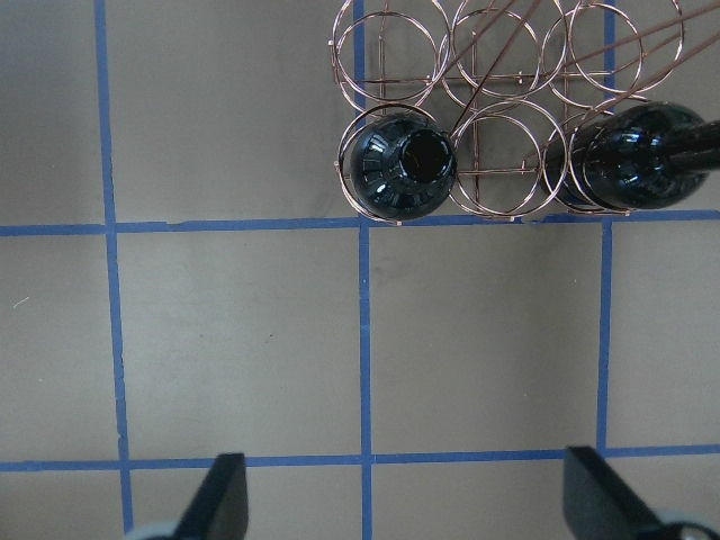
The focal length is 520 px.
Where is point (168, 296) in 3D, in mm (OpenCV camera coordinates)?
(-195, 29, 510)

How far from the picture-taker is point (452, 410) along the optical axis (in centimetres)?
52.5

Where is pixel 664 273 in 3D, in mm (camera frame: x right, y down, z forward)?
(295, 7, 514)

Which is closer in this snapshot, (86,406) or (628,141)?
(628,141)

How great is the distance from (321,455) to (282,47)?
40.1cm

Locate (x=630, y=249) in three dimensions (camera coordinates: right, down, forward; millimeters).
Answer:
(260, -17, 512)

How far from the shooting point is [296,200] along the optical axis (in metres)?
0.503

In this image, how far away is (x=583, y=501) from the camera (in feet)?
0.434

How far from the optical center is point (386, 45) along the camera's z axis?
0.490m

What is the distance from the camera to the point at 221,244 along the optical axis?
50.6 centimetres

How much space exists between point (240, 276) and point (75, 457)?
25.2cm

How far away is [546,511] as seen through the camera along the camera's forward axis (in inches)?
21.12

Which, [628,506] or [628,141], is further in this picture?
[628,141]

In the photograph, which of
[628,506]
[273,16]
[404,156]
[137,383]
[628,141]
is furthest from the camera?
[137,383]

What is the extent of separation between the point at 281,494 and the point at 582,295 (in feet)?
1.194

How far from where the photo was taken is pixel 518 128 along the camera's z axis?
1.637 ft

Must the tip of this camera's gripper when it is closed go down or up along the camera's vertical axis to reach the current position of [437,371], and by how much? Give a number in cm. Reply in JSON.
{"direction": "down", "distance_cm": 4.6}

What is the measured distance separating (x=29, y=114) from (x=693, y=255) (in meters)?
0.659

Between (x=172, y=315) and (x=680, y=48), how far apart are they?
53.1 centimetres

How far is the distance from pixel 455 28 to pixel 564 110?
0.130 metres

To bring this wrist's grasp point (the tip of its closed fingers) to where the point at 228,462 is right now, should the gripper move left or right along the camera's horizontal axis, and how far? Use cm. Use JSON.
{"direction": "left", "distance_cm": 4.7}

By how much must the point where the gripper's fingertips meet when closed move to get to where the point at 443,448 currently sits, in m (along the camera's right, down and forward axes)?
(0.067, 0.125, 0.369)

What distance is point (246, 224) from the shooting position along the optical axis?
0.505m

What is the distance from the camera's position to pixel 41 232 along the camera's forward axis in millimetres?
503

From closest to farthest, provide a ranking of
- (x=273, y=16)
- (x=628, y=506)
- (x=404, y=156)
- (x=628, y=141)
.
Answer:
(x=628, y=506) < (x=404, y=156) < (x=628, y=141) < (x=273, y=16)

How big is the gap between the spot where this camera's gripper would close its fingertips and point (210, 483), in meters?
0.060
